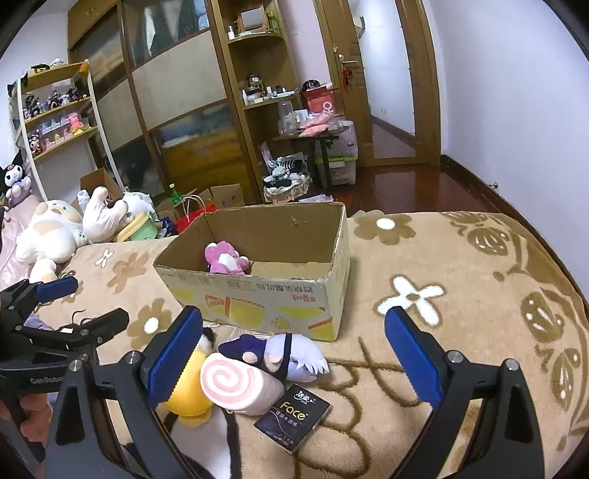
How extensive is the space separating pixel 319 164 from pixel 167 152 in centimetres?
109.4

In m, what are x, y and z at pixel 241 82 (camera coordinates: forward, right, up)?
(1.116, -0.312, 0.921)

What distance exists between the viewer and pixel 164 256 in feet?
0.987

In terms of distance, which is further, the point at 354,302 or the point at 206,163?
the point at 206,163

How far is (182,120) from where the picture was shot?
1.278m

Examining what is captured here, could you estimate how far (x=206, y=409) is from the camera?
20.2 cm

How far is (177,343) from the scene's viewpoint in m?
0.079

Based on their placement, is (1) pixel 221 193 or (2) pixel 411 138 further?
(2) pixel 411 138

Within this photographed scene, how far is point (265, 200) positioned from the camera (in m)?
1.378

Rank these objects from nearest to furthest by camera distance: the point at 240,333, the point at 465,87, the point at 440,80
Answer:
the point at 240,333 < the point at 465,87 < the point at 440,80

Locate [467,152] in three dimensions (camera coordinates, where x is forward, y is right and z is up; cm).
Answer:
(132.8, 132.8, 67.1)

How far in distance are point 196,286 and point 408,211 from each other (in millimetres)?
1315

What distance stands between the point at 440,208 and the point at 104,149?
2.470 metres

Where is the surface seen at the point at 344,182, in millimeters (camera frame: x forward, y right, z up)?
(1615, 356, 407)

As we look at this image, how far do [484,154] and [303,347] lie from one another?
5.652 ft

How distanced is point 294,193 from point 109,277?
1039 millimetres

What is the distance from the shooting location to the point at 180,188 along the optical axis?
1.558 metres

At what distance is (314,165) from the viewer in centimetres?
158.8

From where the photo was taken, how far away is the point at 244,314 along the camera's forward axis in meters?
0.275

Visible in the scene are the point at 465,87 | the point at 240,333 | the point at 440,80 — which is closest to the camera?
the point at 240,333

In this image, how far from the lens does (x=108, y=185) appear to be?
1.062 metres

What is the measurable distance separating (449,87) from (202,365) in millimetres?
2200

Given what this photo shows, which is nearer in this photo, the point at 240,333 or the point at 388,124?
the point at 240,333
